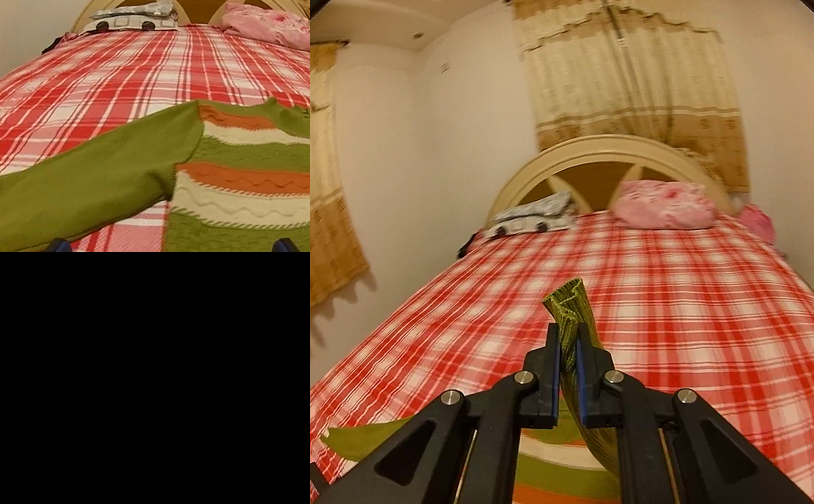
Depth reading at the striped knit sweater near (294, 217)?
Roughly 17.3 centimetres.

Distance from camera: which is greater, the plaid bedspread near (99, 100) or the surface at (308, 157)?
The plaid bedspread near (99, 100).

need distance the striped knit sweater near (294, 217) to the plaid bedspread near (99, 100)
Roughly 34.4 centimetres.

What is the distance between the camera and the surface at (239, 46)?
Roughly 91.8 centimetres.

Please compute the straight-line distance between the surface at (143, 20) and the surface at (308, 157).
Roughly 130.5 centimetres.

